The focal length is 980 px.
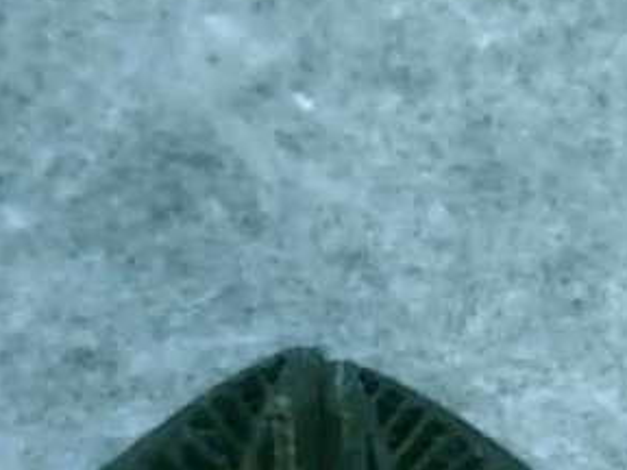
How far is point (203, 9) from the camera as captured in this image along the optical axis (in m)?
0.108

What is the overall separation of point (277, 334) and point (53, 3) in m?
0.045

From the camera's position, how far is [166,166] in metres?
0.113

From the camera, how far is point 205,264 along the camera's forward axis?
11.5 cm

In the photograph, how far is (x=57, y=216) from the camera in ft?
0.379

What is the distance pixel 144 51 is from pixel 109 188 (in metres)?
0.016

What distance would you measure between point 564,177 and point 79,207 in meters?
0.056

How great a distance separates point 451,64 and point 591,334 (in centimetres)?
3.6

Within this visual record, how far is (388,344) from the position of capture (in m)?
0.116

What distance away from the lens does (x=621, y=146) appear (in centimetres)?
10.8

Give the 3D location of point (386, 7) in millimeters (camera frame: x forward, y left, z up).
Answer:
(106, -8, 25)

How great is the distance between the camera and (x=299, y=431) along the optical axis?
110mm

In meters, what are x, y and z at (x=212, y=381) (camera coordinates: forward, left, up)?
(0.119, 0.012, -0.017)

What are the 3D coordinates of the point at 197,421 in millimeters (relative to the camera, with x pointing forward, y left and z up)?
(106, 12, -20)

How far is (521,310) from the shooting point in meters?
0.114

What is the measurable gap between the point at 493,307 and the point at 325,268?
20 millimetres

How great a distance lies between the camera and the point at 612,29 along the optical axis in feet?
0.345

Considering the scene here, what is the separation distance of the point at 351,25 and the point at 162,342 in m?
0.043
